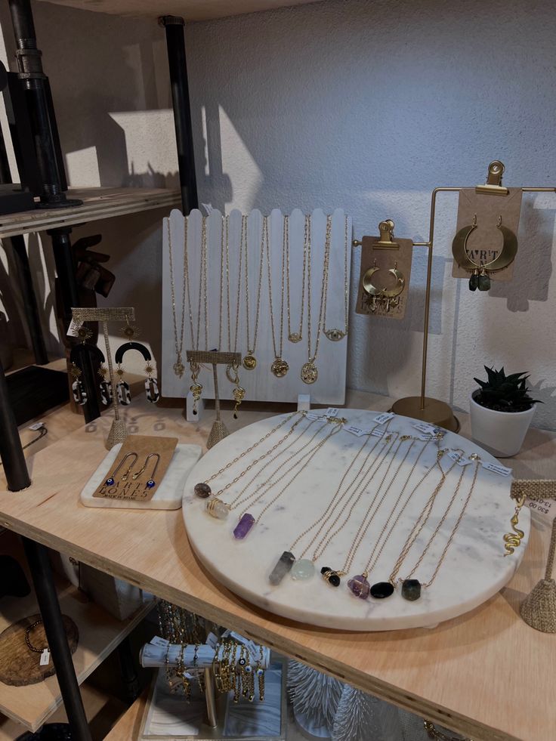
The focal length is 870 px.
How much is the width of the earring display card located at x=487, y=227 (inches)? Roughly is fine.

Maybe 3 inches.

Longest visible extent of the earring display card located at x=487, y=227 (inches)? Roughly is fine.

Somewhere around 4 inches.

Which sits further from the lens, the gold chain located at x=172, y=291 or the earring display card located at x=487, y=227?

The gold chain sits farther back.

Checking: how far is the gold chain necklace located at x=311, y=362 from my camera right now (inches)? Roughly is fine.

Looks like 44 inches.

